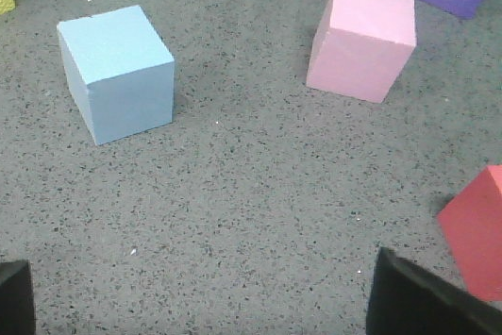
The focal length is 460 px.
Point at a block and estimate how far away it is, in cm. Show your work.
Position in the image: (119, 65)
Edge pixels: (107, 12), (134, 133)
Apparent size = √((134 − 107)² + (133 − 12)²) = 124 px
Physical size ≈ 8.3 cm
Depth = focal length × physical size / apparent size = 460 × 8.3 / 124 = 30.8 cm
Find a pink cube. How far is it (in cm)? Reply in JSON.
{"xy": [471, 217], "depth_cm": 28.5}
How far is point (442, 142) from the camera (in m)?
0.359
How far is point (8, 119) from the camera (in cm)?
33.3
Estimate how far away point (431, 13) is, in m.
0.451
